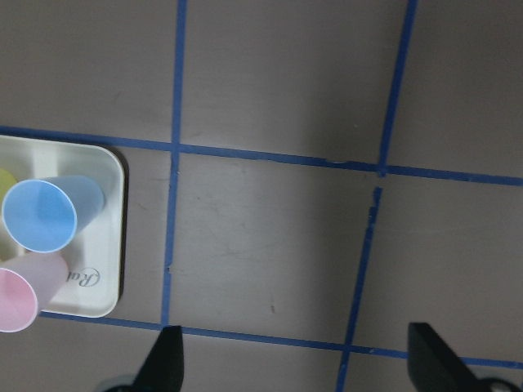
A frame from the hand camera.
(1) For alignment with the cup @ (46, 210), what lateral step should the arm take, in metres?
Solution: left 0.258 metres
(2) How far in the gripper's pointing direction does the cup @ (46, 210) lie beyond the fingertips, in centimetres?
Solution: 26.4 centimetres
